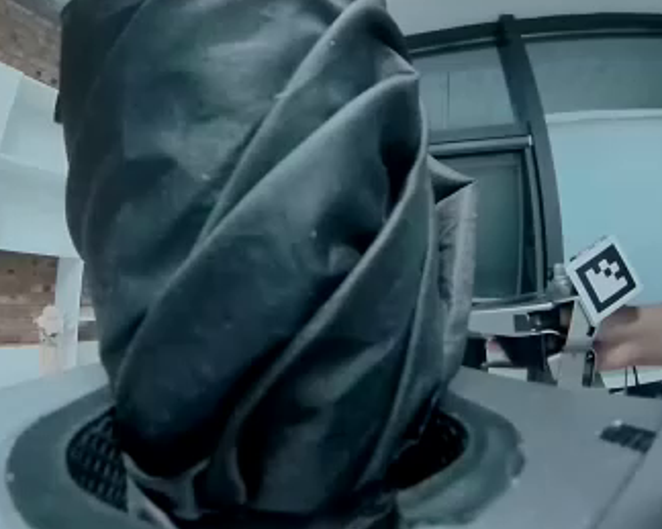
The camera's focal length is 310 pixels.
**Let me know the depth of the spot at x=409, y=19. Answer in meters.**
approximately 1.420 m

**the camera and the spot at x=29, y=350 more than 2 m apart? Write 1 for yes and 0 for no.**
0

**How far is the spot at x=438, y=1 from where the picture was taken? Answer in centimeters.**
approximately 127.4 cm

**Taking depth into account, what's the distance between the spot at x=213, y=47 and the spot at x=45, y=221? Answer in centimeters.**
approximately 153.8 cm

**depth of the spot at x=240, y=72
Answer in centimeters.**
approximately 5.9 cm

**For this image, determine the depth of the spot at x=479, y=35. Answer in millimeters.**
approximately 1456 mm

